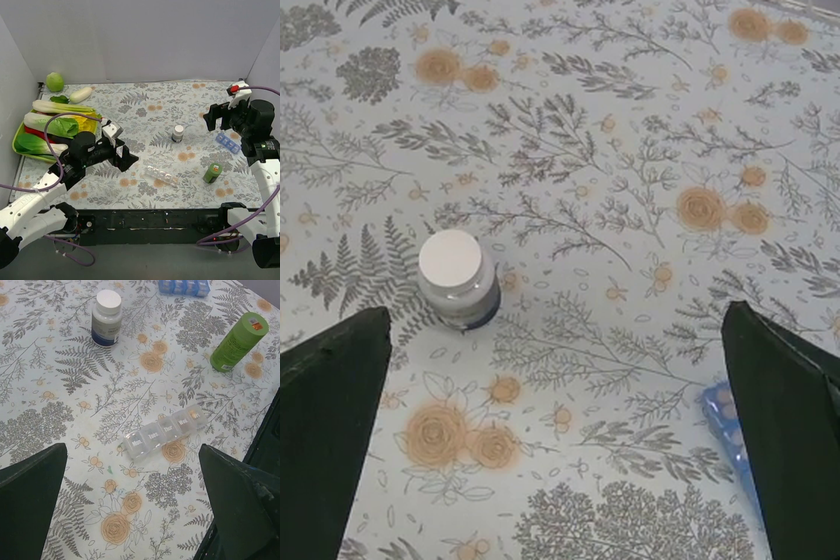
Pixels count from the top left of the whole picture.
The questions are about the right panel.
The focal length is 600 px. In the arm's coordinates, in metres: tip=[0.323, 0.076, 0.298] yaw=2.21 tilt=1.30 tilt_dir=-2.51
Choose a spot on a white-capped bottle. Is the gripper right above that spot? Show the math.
White-capped bottle: pixel (456, 281)
Spot straight below the gripper: (554, 443)
Offset right in the image ≈ -0.060 m
Offset up in the image ≈ 0.085 m
Image right, in the arm's axes = (cos(yaw), sin(yaw)) = (cos(2.21), sin(2.21)) = (-0.597, 0.803)
Image up, in the arm's axes = (-sin(yaw), cos(yaw)) = (-0.803, -0.597)
Move = offset right × image right + offset up × image up = -0.060 × (-0.597, 0.803) + 0.085 × (-0.803, -0.597) = (-0.032, -0.099) m
Goal = tip + move = (0.323, 0.076) + (-0.032, -0.099) = (0.291, -0.023) m
Distance to move = √((-0.032)² + (-0.099)²) = 0.104 m
Lined up (within 0.02 m)? 0.104 ≥ 0.02, so no
